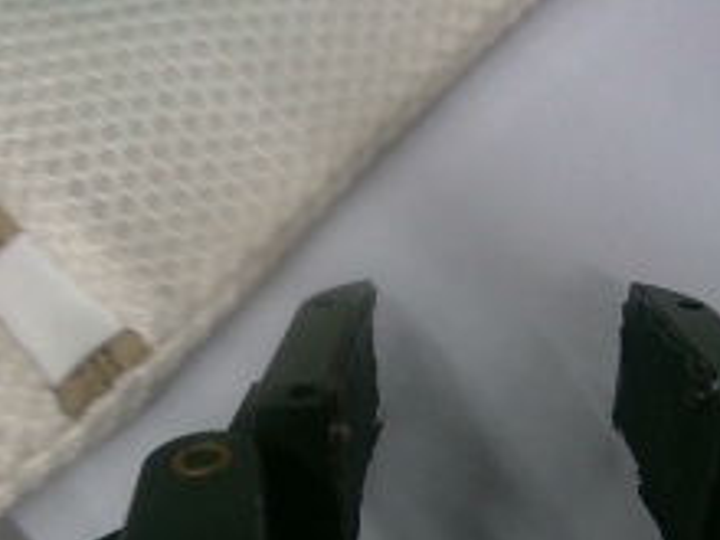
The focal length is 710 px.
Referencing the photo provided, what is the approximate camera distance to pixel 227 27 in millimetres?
137

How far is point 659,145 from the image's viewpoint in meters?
0.131

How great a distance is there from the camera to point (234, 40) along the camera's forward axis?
0.445ft

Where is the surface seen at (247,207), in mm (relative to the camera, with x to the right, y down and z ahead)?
(-19, -10, 123)

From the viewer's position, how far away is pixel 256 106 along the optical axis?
131 millimetres

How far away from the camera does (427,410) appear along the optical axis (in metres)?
0.114

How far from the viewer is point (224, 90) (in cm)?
13.2

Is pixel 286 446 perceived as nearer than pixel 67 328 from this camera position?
Yes

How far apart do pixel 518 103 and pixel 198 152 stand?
60 mm

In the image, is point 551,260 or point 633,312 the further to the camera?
point 551,260

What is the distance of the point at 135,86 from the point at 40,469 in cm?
6.8

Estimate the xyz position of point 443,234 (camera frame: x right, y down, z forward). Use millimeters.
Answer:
(15, -6, 126)

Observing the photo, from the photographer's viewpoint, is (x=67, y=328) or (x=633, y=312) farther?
(x=67, y=328)

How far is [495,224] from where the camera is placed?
0.126 meters

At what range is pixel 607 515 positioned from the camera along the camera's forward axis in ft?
0.349

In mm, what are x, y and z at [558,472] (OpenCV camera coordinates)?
(32, 32, 109)

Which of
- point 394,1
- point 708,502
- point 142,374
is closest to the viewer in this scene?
point 708,502

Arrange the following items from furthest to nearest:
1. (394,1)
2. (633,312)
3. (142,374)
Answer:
(394,1)
(142,374)
(633,312)

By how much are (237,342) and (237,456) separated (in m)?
0.051

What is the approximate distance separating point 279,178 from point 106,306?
3.5 centimetres

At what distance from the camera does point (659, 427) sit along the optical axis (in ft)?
0.261

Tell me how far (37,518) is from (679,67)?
0.135 m
